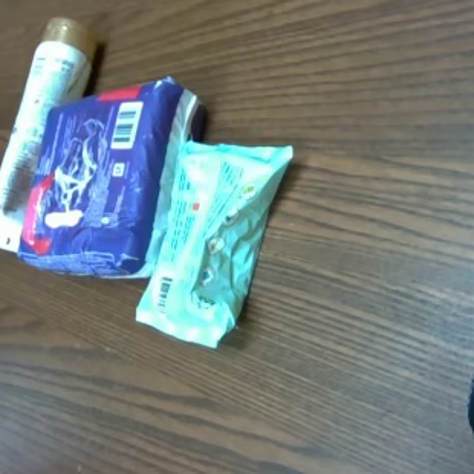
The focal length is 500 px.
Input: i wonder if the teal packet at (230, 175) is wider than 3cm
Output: Yep
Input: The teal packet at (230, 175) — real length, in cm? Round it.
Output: 12cm
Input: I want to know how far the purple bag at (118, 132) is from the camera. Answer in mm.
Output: 327mm
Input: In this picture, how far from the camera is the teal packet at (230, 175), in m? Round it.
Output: 0.30m
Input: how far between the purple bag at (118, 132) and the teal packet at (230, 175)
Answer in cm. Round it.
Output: 8cm
